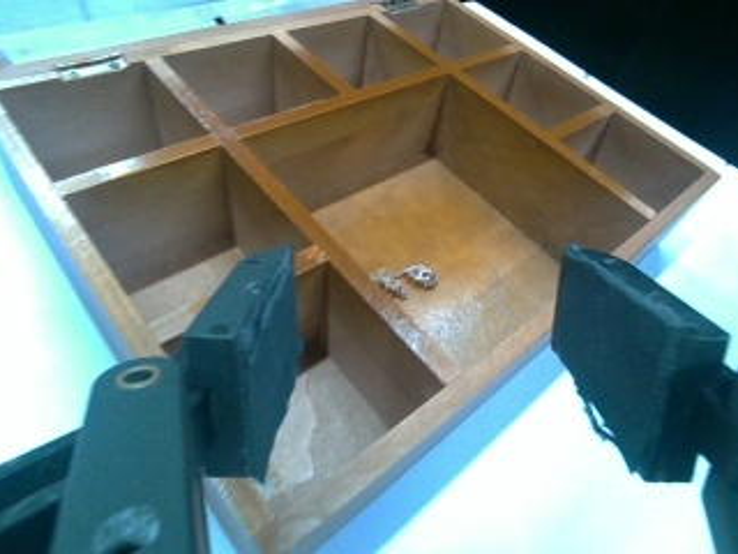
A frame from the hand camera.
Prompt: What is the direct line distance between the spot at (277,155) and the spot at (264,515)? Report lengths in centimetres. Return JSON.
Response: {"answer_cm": 14}

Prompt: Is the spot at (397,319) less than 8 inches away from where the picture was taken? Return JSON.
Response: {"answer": true}

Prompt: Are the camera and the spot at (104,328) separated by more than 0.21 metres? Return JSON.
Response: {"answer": false}

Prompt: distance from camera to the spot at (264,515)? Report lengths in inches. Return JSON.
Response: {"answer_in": 4}

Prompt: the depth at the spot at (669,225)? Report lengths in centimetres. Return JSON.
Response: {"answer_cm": 21}

